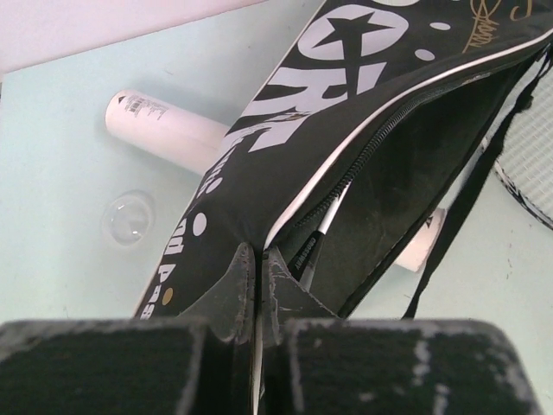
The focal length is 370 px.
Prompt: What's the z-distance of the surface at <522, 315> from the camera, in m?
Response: It's roughly 0.360 metres from the lens.

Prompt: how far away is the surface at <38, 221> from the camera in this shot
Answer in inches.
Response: Approximately 19.1 inches.

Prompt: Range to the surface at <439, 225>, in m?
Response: 0.389 metres.

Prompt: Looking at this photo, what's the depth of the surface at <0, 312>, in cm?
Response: It's about 45.7 centimetres away.

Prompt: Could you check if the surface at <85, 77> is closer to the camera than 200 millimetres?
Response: No

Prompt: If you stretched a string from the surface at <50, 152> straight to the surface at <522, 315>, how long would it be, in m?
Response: Estimated: 0.604 metres.

